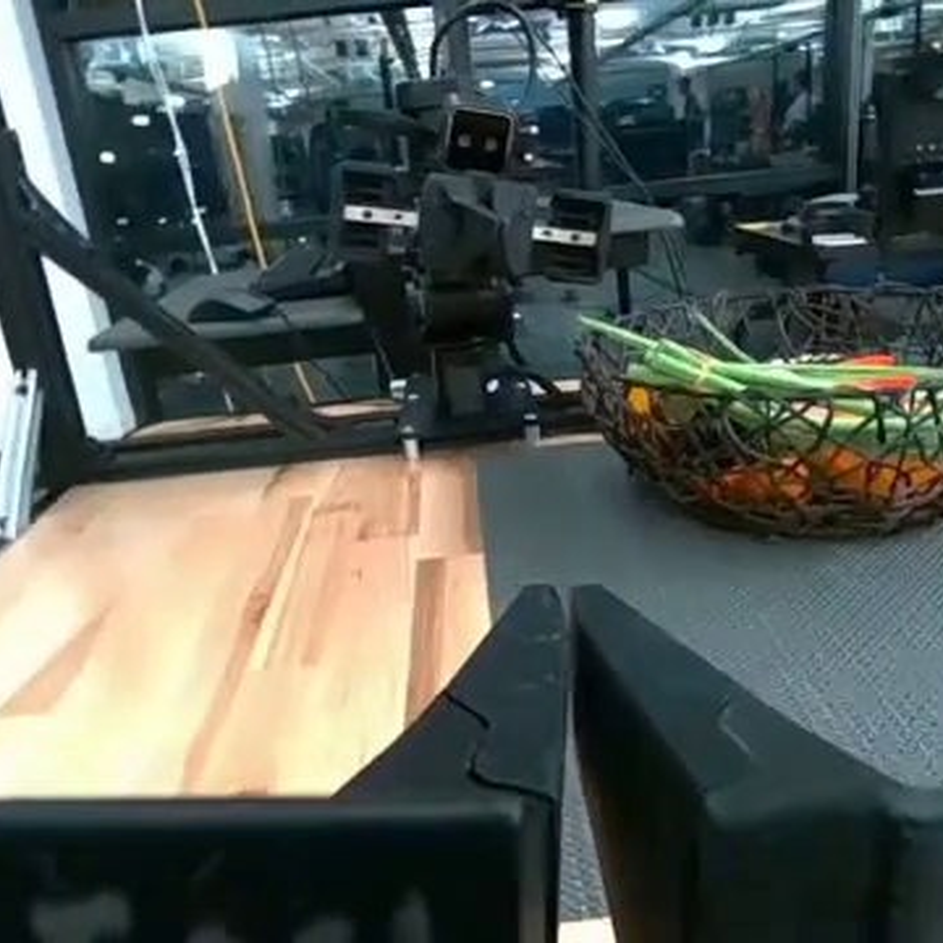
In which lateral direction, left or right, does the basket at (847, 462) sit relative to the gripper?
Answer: Right.
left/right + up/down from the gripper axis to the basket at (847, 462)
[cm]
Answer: Right: 19.1 cm; down: 10.9 cm.
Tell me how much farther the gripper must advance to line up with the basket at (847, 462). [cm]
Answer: 35.9 cm.
